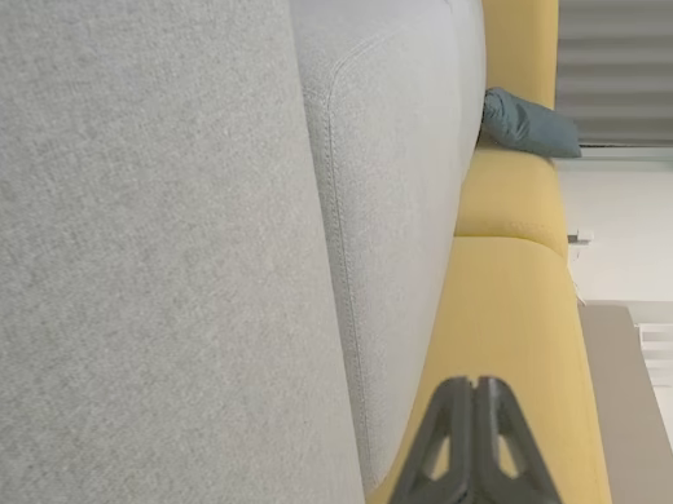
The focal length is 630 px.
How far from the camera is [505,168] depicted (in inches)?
88.89

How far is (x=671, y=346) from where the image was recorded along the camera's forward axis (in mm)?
1957

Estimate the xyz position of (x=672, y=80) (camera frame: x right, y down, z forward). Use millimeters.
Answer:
(1901, -1003, 3458)

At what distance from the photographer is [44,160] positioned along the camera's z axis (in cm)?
19.1

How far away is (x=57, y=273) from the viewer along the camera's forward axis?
0.628 ft

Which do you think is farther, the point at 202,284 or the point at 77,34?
the point at 202,284

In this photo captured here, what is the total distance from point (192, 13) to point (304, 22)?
475 mm

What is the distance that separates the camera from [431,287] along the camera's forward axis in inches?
39.94

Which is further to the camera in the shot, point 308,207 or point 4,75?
point 308,207

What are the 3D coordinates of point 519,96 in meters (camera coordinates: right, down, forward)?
(0.774, -0.665, 2.690)

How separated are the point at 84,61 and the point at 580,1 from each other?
3767mm

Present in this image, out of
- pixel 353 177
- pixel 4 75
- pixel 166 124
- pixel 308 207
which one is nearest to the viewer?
pixel 4 75

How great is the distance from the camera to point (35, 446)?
0.179m

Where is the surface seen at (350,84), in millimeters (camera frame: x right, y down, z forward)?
(17, -164, 663)

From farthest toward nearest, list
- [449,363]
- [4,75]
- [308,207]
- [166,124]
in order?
1. [449,363]
2. [308,207]
3. [166,124]
4. [4,75]

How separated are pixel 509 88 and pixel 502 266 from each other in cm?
141.0

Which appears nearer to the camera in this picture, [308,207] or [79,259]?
[79,259]

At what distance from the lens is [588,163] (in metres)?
3.365

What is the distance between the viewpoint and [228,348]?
0.281 metres

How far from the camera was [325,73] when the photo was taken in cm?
63.6

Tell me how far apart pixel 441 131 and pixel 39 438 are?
1.052 meters

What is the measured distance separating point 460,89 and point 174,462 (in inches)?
56.98

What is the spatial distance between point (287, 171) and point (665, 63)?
12.243ft
